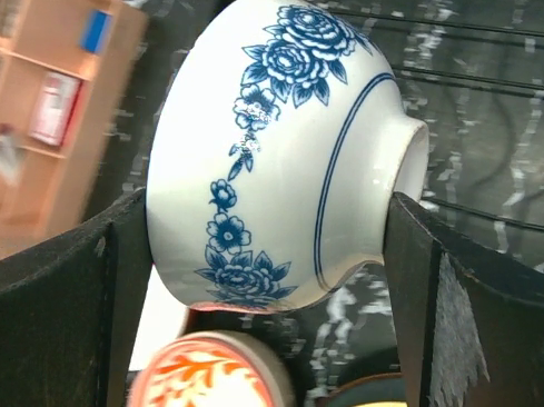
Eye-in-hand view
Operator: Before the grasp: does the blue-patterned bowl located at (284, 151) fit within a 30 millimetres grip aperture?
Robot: no
